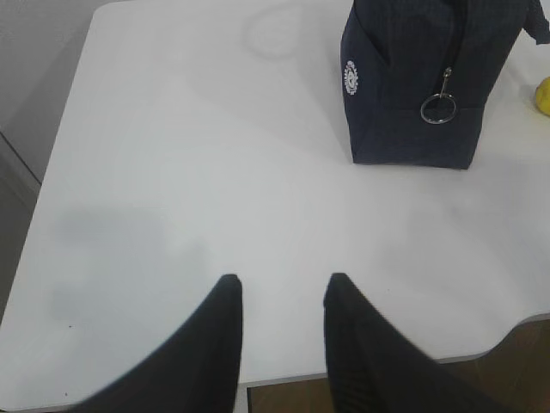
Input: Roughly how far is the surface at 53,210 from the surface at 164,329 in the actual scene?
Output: 0.182m
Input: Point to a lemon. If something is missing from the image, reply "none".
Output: 543,95
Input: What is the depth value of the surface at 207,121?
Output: 0.496m
